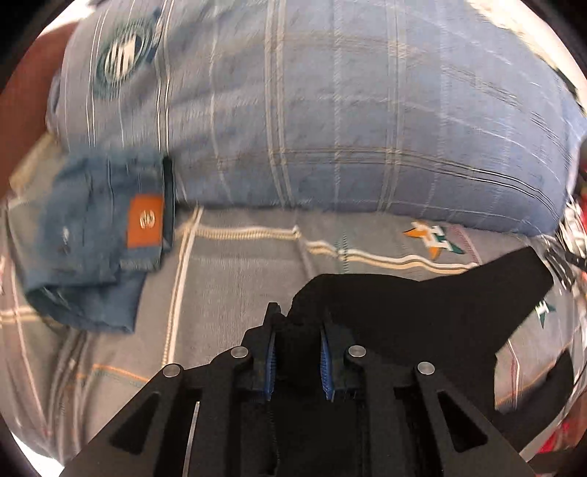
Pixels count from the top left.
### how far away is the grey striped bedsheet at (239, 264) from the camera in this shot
Roughly 21 centimetres

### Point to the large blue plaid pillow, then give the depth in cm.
(349, 117), 20 centimetres

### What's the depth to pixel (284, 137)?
Roughly 22 centimetres

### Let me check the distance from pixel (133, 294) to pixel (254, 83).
Roughly 24 centimetres

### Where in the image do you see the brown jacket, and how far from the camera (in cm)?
No brown jacket in view, so I can't say.

